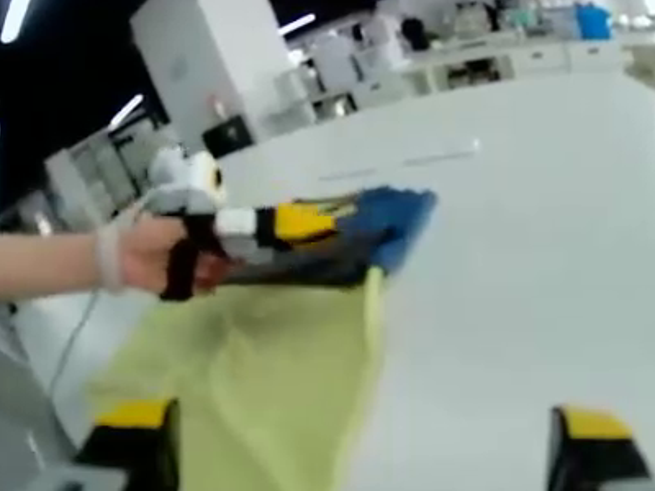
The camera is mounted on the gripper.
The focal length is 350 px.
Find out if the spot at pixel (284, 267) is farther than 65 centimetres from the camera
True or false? false
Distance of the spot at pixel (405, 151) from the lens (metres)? 0.601 metres
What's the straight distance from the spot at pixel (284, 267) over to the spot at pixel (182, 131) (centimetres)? 332.2 centimetres
